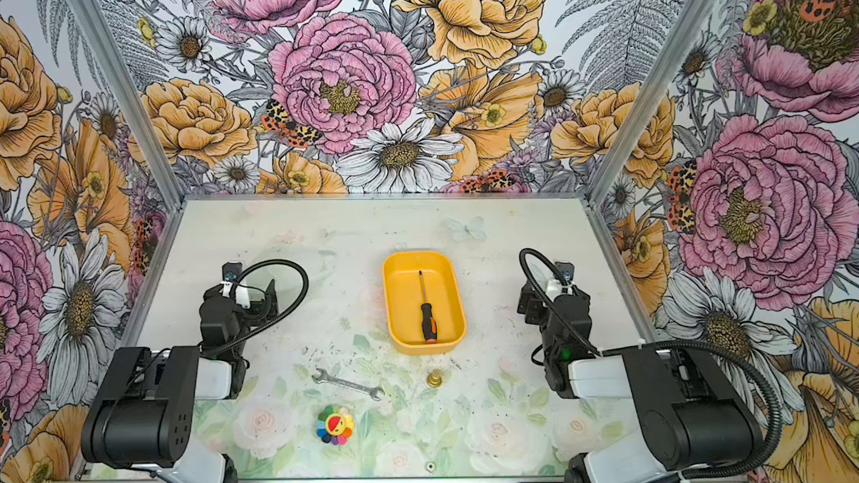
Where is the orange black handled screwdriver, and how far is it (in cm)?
(430, 329), 94.7 cm
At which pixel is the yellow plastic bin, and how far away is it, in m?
(442, 283), 1.056 m
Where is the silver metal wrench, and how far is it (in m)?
(323, 378), 0.903 m
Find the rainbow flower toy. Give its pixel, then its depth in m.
(334, 421), 0.836 m
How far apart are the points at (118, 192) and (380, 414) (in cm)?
75.6
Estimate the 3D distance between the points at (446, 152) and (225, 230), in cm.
62.1
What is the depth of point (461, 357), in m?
0.94
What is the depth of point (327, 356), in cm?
93.8
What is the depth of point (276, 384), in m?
0.90
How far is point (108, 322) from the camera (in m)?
0.96
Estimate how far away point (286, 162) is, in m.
1.20
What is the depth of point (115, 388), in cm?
48.3
